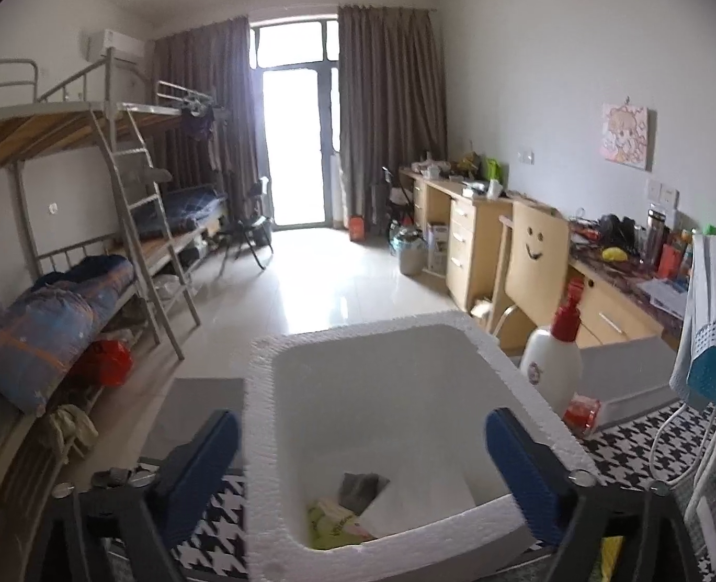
Is the separation between the spot at pixel (268, 286) and the camera under 1.7 m? Return a boolean. false
Where along the depth axis is the spot at pixel (188, 179), counting from the camera? Use meters. Roughly is fine. about 3.2 m
Range to the spot at pixel (420, 431)? Use meters. Roughly is fine. about 0.3 m
How far back from the lens is the spot at pixel (178, 335)? Use meters. Roughly is fine. about 1.8 m
Tell me the distance from the camera to the spot at pixel (157, 348). Use meters. Roughly is fine. about 1.7 m
camera-to-spot at pixel (330, 110) minus camera-to-spot at pixel (121, 116)? Use meters. Roughly is fine. about 1.9 m
